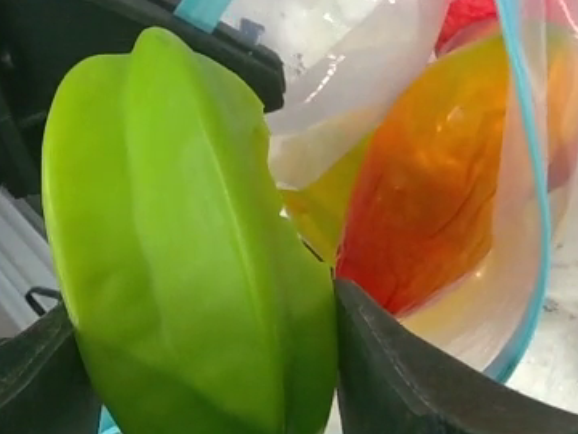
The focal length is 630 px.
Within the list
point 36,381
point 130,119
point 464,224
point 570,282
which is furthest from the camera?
point 570,282

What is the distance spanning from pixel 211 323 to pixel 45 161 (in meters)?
0.042

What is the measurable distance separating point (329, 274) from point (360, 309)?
0.042ft

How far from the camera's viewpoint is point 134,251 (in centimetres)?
10.5

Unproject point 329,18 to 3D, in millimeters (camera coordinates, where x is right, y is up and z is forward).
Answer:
(26, 126, 402)

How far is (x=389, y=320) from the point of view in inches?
4.53

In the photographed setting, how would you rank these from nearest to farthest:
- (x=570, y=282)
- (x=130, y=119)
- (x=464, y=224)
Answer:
1. (x=130, y=119)
2. (x=464, y=224)
3. (x=570, y=282)

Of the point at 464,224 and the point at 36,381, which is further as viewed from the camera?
the point at 464,224

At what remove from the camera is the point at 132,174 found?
107mm

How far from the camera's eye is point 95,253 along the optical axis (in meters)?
0.105

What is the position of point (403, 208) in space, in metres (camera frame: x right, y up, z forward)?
(0.035, 0.003, 0.196)

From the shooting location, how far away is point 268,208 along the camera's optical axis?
0.366 ft

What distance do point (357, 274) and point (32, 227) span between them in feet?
1.475

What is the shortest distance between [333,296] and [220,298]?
3.4 cm

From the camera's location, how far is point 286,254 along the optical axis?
0.372ft

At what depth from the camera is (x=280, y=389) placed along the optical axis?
0.105m

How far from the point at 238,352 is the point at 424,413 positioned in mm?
37

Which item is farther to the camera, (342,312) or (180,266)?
(342,312)

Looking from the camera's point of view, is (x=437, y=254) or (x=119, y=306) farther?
(x=437, y=254)

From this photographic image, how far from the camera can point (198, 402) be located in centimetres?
10.6

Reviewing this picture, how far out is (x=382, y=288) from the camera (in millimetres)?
201

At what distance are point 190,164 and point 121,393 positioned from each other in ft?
0.137

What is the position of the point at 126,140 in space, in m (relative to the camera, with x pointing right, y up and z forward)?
(-0.029, 0.013, 0.109)
